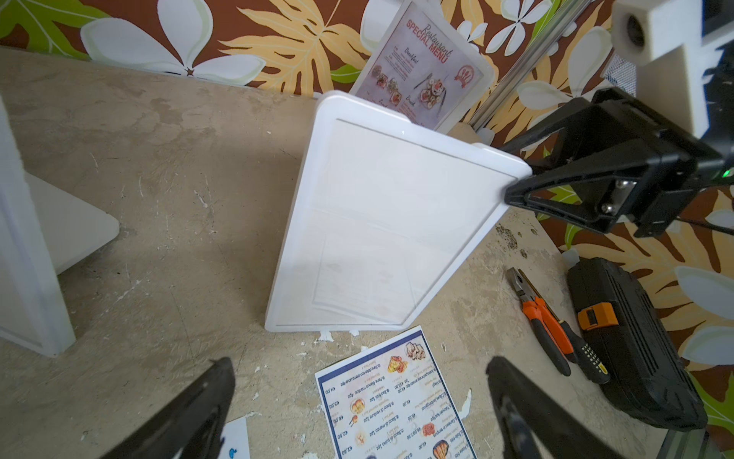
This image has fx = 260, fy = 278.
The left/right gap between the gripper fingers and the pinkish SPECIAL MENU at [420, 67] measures eight centimetres to the right.
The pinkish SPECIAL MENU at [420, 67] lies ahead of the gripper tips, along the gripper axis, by thirty-four centimetres.
